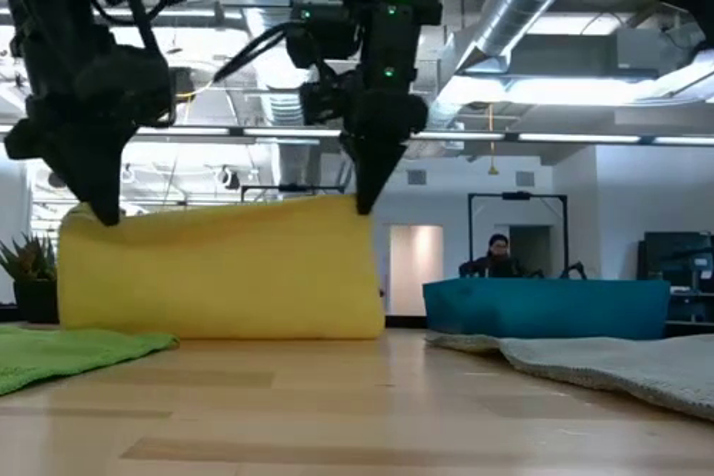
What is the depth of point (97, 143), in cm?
35.1
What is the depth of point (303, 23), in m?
0.47
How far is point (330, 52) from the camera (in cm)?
48.1
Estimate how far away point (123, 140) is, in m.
0.35
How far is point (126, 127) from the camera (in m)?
0.34
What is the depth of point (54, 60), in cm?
32.6
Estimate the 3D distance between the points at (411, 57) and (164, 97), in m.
0.26
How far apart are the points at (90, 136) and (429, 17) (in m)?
0.35
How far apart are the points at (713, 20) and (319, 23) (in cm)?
35.1
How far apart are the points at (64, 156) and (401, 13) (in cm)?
33.3
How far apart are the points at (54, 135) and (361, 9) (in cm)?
32.1
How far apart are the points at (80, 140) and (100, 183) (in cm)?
3.3
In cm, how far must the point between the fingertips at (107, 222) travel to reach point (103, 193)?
2.4
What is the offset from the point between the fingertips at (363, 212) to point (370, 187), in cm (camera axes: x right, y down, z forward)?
0.5, -2.4, -1.3
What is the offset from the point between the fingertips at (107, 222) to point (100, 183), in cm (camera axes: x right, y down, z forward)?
0.0, -2.8, -1.4
